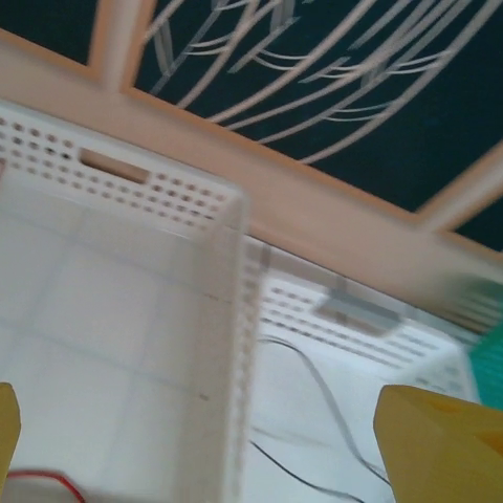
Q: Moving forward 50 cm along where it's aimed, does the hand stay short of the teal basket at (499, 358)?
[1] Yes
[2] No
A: 2
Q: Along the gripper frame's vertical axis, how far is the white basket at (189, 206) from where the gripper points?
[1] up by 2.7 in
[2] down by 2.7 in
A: 2
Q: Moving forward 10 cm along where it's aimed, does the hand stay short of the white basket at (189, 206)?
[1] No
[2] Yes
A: 2
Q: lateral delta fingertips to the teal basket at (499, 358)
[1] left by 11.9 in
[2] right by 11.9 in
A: 2
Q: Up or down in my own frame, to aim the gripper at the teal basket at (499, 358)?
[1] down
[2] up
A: 1
